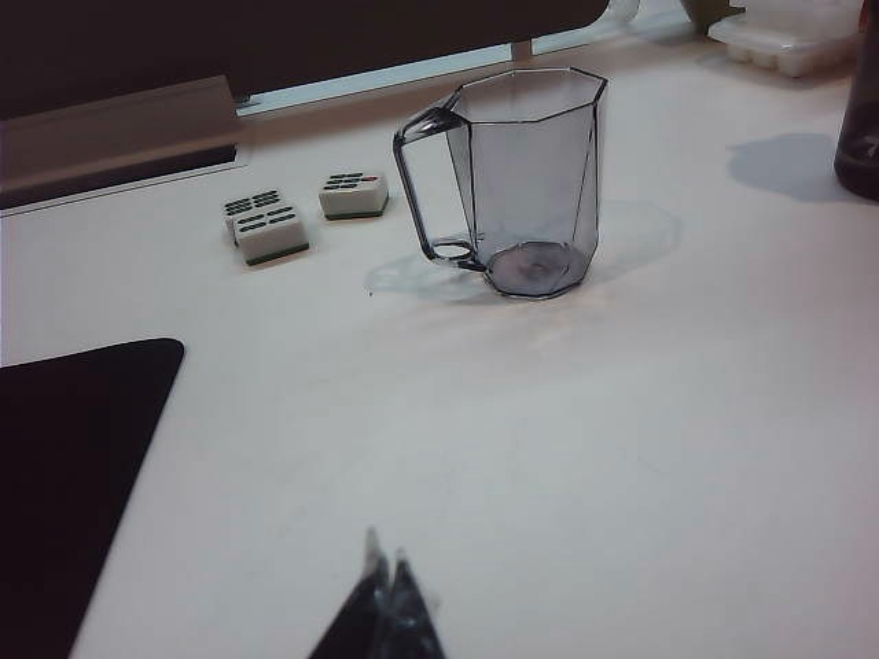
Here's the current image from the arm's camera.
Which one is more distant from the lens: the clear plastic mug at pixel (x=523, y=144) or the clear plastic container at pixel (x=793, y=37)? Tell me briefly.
Probably the clear plastic container.
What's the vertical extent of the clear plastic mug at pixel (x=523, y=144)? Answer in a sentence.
It stands 10.2 cm high.
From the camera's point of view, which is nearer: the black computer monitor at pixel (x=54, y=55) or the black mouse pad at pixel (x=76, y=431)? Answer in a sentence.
It looks like the black mouse pad is nearer.
